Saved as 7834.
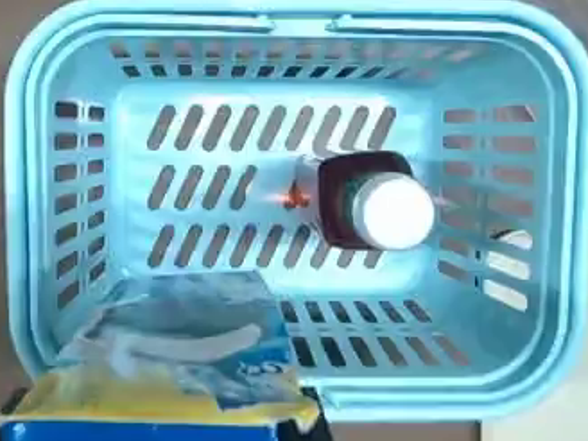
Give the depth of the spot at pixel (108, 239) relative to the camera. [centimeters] 52.6
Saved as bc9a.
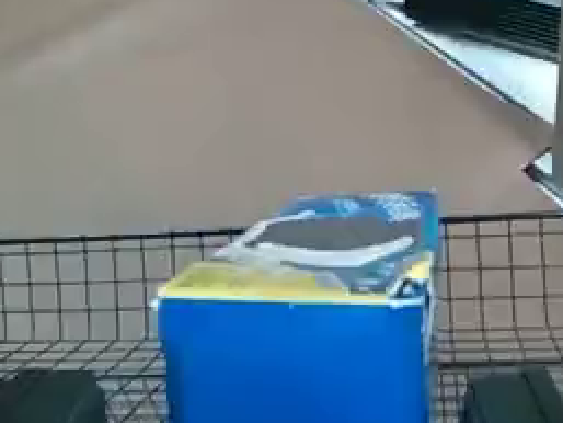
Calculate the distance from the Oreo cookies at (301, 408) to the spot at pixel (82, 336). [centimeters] 39.6
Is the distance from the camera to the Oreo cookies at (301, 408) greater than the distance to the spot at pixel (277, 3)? no
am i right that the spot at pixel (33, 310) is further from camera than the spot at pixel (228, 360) yes
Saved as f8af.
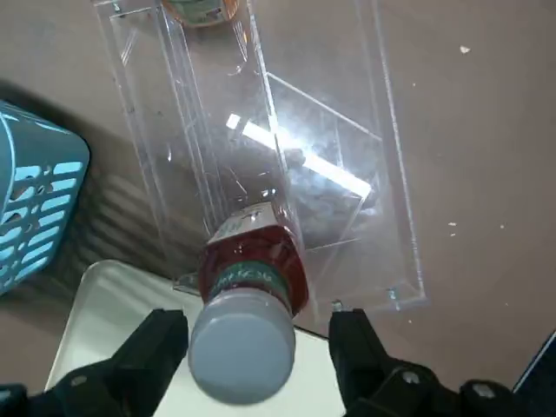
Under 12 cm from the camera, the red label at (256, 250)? no
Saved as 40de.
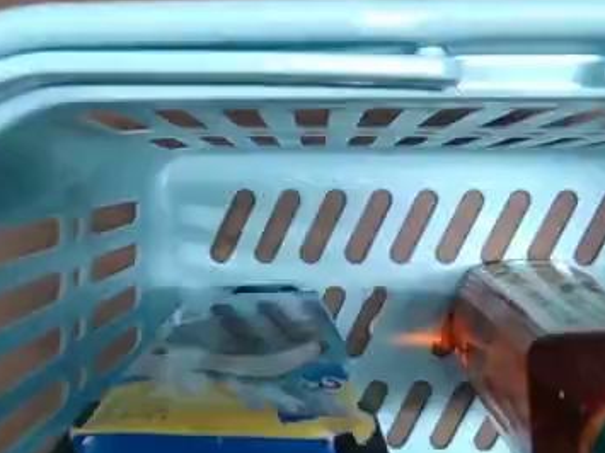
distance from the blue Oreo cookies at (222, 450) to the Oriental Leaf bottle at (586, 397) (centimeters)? 11.4
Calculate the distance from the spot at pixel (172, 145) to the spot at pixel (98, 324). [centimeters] 8.1
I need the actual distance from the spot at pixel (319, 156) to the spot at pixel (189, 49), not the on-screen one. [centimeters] 17.5
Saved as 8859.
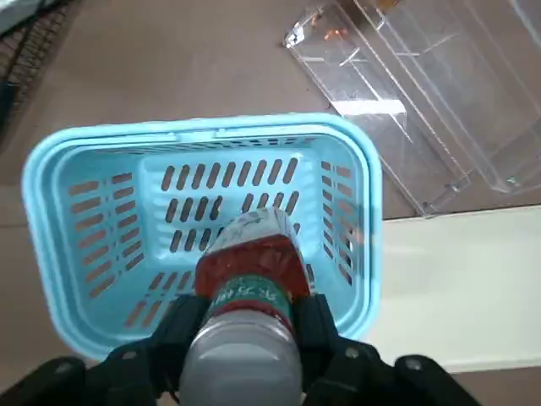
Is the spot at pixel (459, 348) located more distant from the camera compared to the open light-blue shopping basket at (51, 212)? yes
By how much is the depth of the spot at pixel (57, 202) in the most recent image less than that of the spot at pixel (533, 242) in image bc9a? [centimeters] 23.1
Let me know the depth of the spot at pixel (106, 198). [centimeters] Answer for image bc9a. 63.6
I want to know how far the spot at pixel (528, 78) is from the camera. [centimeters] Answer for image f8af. 37.5
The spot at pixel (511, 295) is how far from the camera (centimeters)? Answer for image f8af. 41.4
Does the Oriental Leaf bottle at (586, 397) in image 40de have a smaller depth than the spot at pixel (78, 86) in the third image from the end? yes
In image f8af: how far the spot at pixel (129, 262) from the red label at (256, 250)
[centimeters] 27.8
